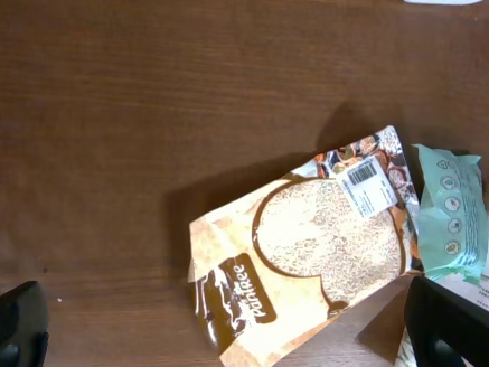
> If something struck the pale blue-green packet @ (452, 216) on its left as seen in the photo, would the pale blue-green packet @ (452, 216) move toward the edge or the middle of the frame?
the edge
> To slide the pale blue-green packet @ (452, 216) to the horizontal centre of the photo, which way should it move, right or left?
left
